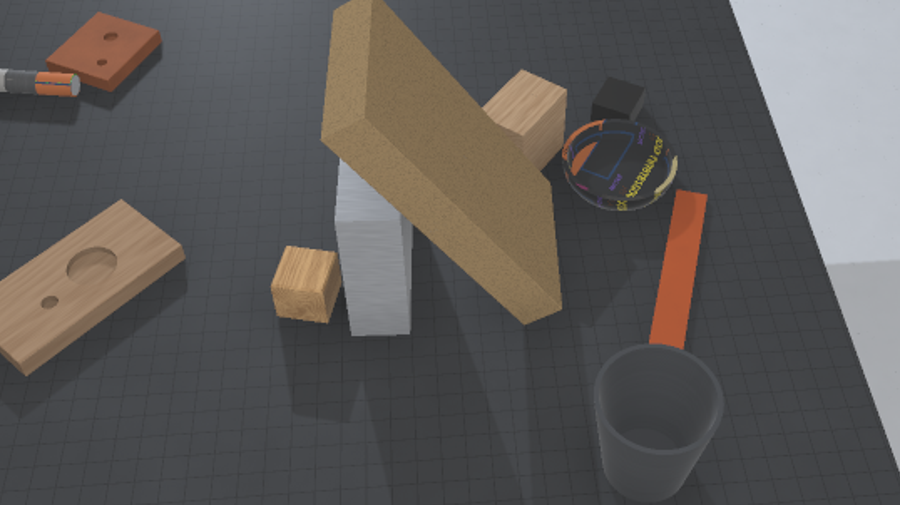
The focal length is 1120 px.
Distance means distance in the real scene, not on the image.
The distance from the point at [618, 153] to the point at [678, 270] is 12.1 centimetres.
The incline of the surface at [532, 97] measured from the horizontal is 0°.
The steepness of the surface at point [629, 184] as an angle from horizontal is 0°.
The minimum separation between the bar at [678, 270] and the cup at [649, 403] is 4.2 centimetres.
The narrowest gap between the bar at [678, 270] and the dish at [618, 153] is 0.7 centimetres.
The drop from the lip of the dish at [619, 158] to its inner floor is 1.5 centimetres.
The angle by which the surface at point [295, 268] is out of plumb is 90°.
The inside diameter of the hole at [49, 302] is 1.1 centimetres.
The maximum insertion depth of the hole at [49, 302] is 0.6 centimetres.
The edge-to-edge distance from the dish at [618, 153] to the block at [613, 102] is 0.6 centimetres.
